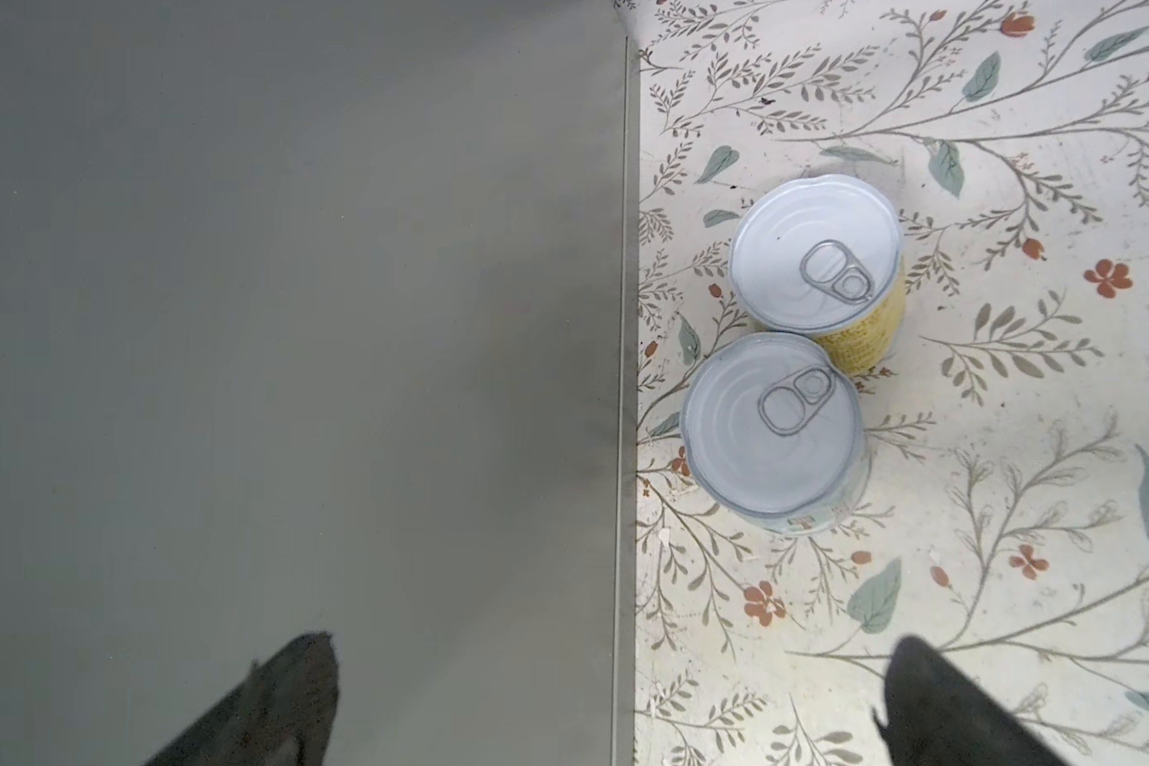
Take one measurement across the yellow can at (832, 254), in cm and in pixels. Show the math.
True size ≈ 7.2 cm
Edge pixels: (788, 331), (871, 187)
Size in the image = √((871 - 788)² + (331 - 187)²) = 166 px
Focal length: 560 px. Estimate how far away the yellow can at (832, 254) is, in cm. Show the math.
Distance = focal length · true size / size in the image = 560 · 7.2 / 166 = 24.3 cm
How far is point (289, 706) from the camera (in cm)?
8.1
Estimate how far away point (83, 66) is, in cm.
10.8
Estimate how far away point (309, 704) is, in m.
0.09
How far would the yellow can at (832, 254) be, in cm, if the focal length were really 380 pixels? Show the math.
Distance = focal length · true size / size in the image = 380 · 7.2 / 166 = 16.5 cm
